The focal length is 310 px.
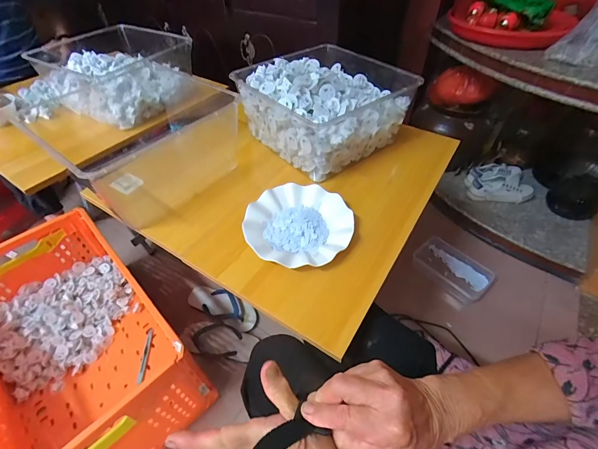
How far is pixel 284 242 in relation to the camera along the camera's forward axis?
1.700 ft

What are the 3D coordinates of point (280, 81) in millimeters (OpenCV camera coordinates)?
(-39, -291, 633)

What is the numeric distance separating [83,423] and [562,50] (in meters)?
1.547

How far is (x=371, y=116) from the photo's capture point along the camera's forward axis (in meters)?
0.645

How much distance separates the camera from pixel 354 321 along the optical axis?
1.400ft

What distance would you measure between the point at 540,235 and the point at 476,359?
1.726 feet

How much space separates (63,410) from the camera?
2.610 feet

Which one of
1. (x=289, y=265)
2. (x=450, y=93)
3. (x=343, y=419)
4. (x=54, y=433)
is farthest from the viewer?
(x=450, y=93)

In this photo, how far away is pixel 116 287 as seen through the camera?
0.989m

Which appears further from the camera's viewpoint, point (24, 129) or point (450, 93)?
point (450, 93)

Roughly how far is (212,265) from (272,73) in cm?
42.1

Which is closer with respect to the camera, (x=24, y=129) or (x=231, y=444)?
(x=231, y=444)

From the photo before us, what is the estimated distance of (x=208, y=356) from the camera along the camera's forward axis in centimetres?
87.2

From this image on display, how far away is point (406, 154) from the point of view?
0.712 metres

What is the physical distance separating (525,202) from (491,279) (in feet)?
1.291

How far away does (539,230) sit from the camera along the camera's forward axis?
1110 millimetres

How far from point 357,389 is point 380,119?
538 mm

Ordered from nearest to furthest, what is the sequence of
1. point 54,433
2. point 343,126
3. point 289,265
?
point 289,265 → point 343,126 → point 54,433

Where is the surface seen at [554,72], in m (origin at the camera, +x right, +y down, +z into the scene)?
(0.647, -0.384, 0.788)

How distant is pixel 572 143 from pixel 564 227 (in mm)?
357

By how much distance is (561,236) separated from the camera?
109.2cm

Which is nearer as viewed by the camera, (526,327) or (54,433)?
(54,433)

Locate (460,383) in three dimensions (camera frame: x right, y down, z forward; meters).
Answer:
(0.162, 0.159, 0.311)
